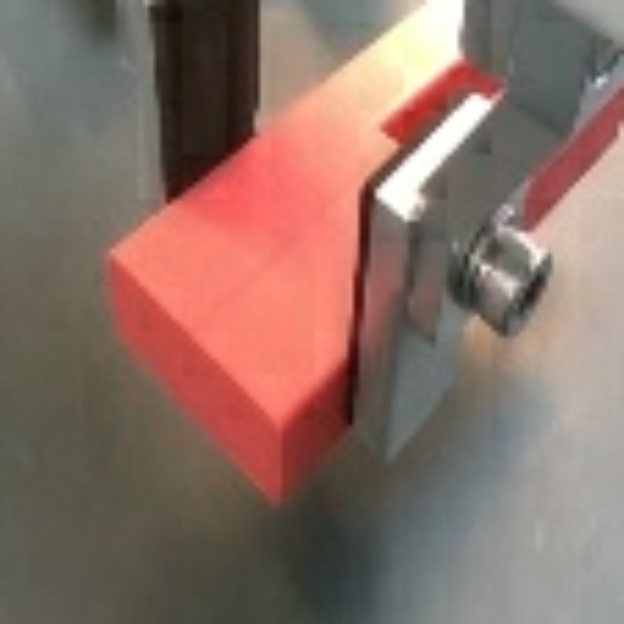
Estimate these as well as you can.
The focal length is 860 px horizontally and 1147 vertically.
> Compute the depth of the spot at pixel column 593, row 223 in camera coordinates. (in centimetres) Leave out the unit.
21.9
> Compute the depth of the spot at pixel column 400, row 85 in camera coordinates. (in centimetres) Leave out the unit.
18.0
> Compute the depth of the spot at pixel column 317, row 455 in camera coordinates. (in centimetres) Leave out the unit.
14.1
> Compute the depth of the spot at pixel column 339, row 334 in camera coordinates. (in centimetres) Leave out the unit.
14.0
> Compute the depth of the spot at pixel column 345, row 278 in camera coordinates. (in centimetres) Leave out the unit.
14.8
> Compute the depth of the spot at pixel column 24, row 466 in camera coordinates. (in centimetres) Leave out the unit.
17.1
